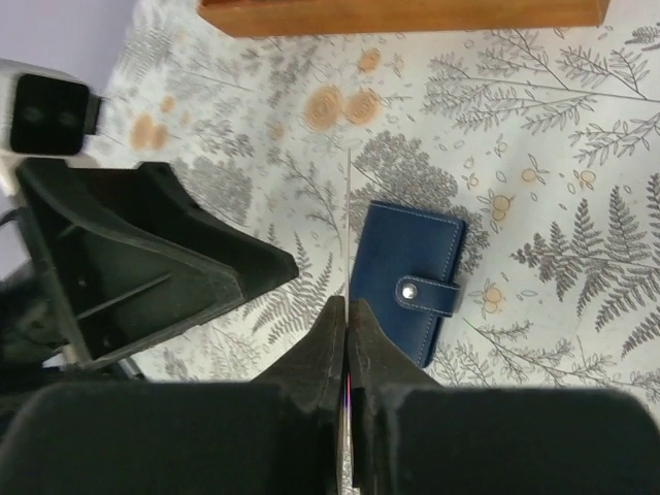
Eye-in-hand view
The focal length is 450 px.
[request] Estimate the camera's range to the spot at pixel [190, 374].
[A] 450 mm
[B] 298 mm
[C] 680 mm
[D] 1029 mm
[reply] [A] 450 mm
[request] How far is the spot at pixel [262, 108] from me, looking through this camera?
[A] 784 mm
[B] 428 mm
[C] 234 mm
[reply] [B] 428 mm
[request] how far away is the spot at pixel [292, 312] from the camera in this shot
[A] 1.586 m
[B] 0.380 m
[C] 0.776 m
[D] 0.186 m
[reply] [B] 0.380 m
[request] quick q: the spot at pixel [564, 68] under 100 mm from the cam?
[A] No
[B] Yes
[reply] [A] No
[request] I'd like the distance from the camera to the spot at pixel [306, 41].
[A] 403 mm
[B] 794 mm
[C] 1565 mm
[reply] [A] 403 mm
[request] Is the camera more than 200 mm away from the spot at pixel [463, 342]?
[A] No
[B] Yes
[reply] [B] Yes
